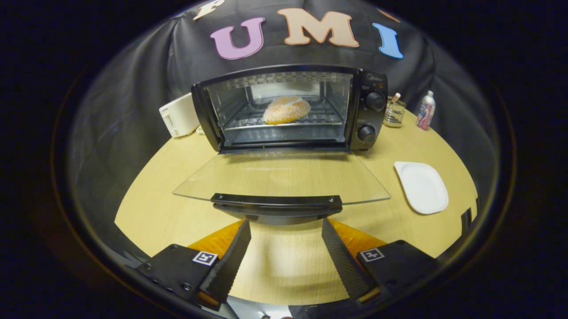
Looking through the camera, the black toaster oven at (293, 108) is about 250mm away.
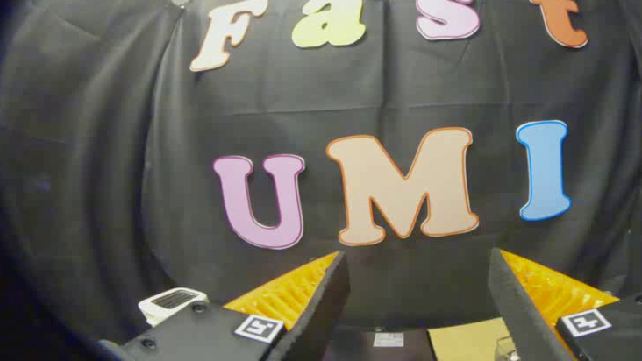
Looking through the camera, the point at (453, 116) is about 644mm away.
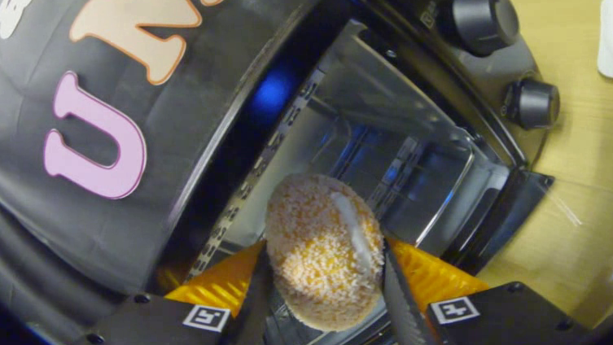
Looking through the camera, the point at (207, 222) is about 90mm away.
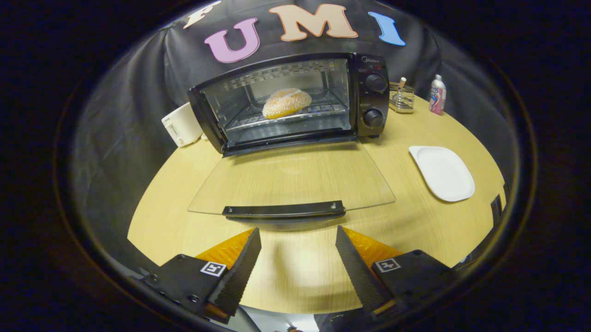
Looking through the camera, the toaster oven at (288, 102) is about 243mm away.
